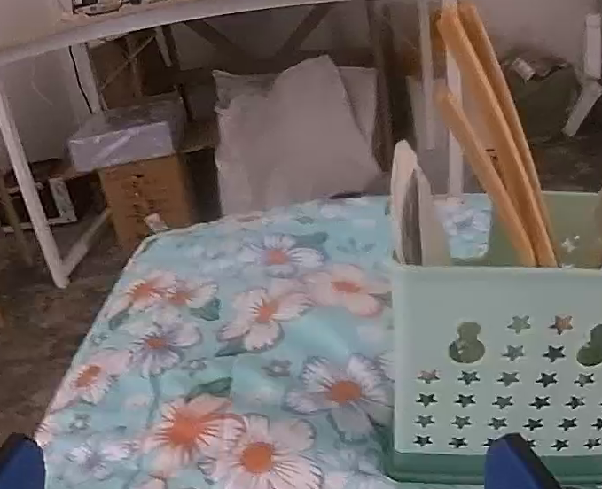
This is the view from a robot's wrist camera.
Query: How much distance lies between the point at (67, 5) and the point at (337, 89), point to point? Give it in centimeters. No need to be exact.
Result: roughly 150cm
Query: what is distance of the point at (67, 5) to the camera
Give it in centimeters. No need to be exact.
Result: roughly 225cm
Query: The point at (222, 8) to the point at (561, 399), how far? Give it in centimeters. No need to be exact.
Result: roughly 107cm
